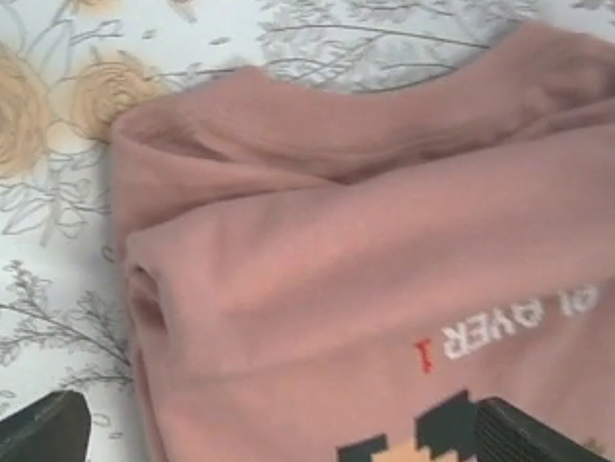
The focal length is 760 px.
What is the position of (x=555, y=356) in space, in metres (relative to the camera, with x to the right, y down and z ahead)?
(0.106, 0.054, 0.325)

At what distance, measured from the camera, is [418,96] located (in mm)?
303

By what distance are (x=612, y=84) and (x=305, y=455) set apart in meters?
0.21

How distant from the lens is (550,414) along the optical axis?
32.8 cm

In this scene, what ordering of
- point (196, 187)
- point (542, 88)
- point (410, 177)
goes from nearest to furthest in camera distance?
point (196, 187) → point (410, 177) → point (542, 88)

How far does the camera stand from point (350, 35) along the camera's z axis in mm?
293

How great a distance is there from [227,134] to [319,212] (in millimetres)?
44

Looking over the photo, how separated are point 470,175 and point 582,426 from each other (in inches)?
5.53

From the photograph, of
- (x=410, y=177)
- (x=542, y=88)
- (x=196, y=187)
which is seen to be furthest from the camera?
(x=542, y=88)

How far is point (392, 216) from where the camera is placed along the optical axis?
0.850 feet

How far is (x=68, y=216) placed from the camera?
25.2 cm

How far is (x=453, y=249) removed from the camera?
0.26 m

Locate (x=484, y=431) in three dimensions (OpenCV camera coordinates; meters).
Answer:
(0.033, 0.038, 0.140)

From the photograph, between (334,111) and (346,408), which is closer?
(346,408)

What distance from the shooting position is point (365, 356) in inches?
10.51

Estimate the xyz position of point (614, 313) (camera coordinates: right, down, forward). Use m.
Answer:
(0.135, 0.037, 0.337)

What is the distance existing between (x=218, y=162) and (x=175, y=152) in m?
0.01

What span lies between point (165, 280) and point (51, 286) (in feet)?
0.18

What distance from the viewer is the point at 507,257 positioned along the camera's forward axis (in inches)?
10.50

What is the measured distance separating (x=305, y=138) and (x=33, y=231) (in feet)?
0.33

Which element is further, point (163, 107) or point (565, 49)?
point (565, 49)

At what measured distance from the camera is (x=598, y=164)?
294 mm
